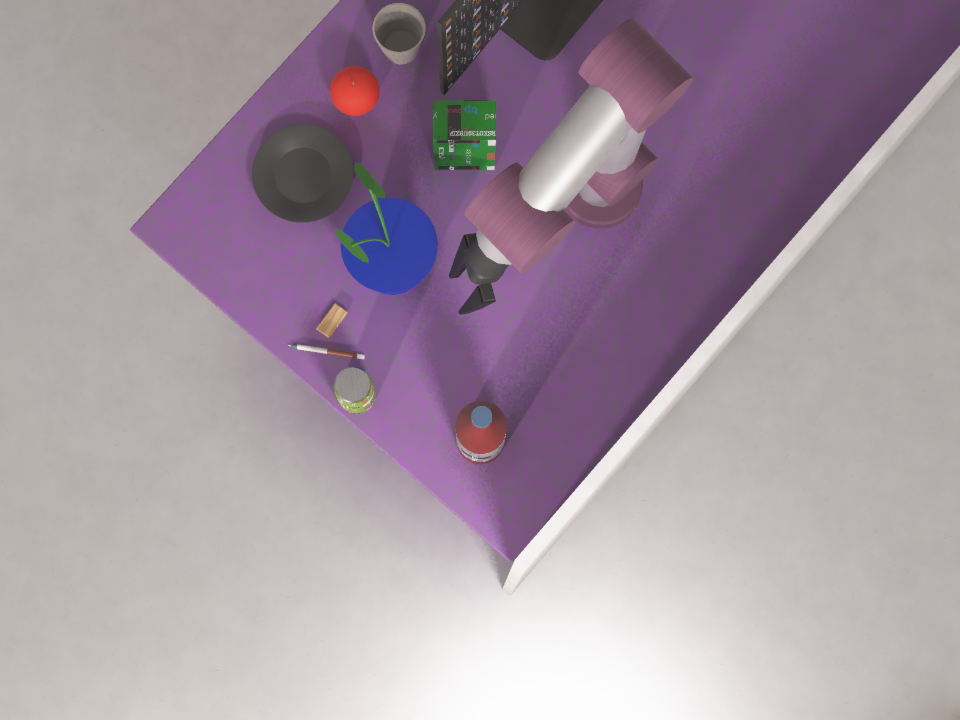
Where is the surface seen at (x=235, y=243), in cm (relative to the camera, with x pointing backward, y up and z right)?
(-316.9, 18.7, -39.2)

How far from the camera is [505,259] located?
2734 mm

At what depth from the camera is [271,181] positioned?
317.8 cm

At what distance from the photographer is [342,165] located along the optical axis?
3177mm

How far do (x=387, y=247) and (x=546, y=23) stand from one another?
19.19 inches

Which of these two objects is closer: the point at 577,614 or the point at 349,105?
the point at 349,105

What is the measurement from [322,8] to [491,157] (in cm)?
105.3

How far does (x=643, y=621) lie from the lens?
383.8cm

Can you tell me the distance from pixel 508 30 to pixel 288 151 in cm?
40.8

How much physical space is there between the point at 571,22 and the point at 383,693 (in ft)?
4.506

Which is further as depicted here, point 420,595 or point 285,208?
point 420,595

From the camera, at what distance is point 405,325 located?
3150 mm

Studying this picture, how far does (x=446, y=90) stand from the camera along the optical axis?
10.153 feet

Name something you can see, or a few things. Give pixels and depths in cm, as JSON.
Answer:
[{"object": "cup", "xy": [399, 32], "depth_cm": 322.1}, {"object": "jar", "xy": [354, 389], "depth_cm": 301.6}]

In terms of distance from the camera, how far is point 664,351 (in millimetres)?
3146

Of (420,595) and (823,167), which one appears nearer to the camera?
(823,167)

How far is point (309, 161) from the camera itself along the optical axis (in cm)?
318.7

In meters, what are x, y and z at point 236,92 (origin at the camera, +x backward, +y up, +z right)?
(-3.997, 0.540, -0.492)
